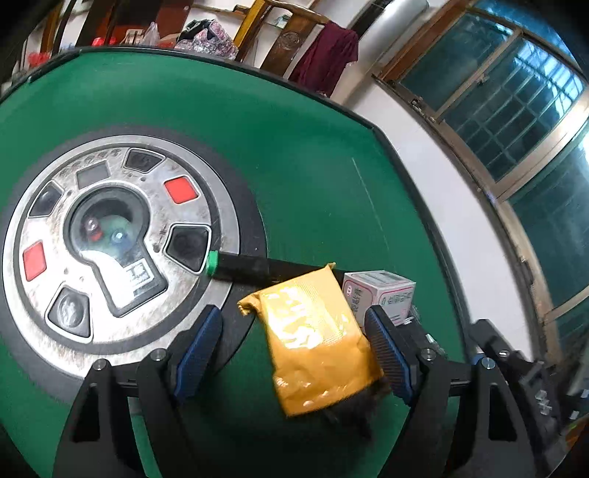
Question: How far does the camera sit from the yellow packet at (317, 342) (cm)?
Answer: 11.3 cm

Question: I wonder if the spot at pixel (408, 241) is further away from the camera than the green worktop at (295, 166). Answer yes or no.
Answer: yes

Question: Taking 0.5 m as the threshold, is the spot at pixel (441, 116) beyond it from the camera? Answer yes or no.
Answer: yes

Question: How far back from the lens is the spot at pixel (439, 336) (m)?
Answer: 0.219 m

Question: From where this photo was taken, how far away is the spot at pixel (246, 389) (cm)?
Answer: 10.9 cm

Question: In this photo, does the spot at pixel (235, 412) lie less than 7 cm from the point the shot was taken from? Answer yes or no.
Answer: no

